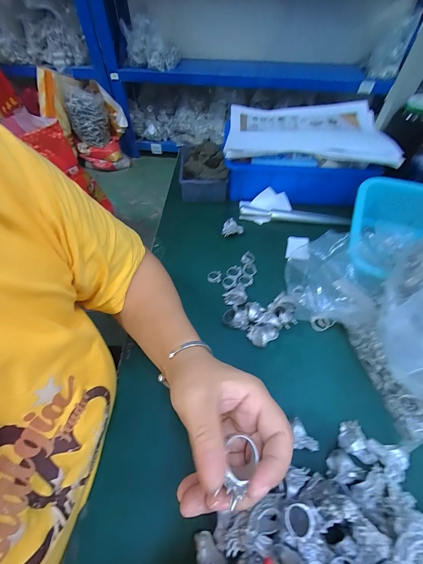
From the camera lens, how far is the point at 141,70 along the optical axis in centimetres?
202.6

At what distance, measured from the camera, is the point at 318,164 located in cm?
43.5

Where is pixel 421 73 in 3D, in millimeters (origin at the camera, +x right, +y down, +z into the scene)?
(350, -349, 393)

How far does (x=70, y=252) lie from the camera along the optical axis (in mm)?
191

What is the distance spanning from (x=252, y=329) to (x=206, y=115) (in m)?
2.236

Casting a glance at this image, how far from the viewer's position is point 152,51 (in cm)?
199.3

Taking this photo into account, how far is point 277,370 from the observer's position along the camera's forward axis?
0.317m

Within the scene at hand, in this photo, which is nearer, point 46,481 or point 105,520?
point 46,481

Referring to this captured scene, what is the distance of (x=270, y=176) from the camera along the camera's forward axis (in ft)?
1.493

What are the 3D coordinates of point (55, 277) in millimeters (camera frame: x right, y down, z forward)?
(-116, -4, 183)

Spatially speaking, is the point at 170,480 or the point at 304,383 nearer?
the point at 170,480

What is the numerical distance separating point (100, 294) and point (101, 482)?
0.195 meters

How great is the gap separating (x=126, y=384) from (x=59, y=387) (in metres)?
0.129

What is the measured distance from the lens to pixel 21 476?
173mm

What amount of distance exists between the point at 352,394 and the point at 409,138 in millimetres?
457

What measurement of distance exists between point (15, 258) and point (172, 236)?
0.319m

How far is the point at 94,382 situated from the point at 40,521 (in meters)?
0.093

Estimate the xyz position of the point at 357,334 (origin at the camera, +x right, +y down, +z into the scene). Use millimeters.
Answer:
(190, 68, 314)

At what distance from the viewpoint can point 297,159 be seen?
43.6 cm

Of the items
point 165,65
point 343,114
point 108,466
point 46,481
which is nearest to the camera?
point 46,481

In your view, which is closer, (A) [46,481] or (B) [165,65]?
(A) [46,481]

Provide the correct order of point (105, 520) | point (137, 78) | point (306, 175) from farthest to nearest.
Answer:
point (137, 78) → point (306, 175) → point (105, 520)

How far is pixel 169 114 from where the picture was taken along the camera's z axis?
81.46 inches
